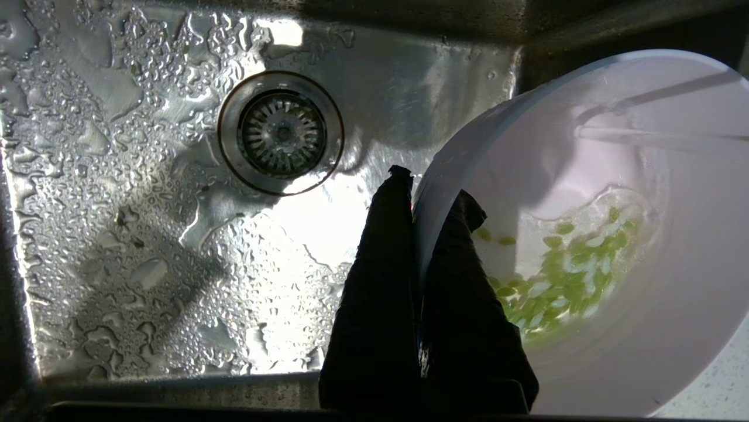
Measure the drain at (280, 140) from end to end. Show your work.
Real size ≈ 11.3 cm
Edge pixels: (280, 71), (280, 194)
Size in the image = 194 - 71 = 123 px
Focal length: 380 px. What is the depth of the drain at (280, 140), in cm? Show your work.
Distance from the camera = focal length * real size / size in the image = 380 * 11.3 / 123 = 34.9 cm
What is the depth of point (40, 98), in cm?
30.9
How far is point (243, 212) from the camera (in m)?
0.369
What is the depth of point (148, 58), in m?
0.317
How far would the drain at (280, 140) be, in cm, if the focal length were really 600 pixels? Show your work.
Distance from the camera = focal length * real size / size in the image = 600 * 11.3 / 123 = 55.1 cm
